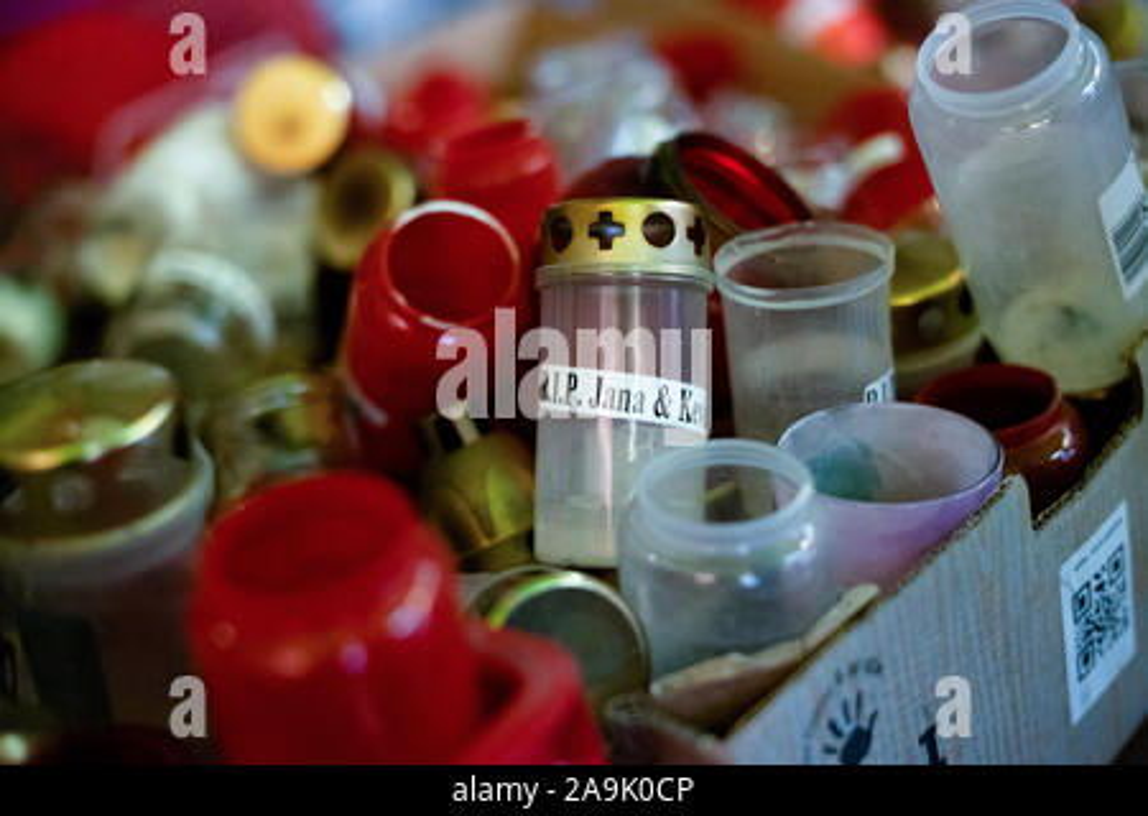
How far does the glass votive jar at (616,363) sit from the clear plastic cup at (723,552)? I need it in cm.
9.3 cm.
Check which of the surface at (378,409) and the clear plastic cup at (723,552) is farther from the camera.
The surface at (378,409).
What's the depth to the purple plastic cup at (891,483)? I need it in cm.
63.3 cm.
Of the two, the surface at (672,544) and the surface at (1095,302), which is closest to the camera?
The surface at (672,544).
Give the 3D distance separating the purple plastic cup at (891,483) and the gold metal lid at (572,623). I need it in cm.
12.7 cm.
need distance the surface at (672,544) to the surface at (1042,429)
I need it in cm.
15.5 cm.
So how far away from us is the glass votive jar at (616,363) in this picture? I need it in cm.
62.3 cm.
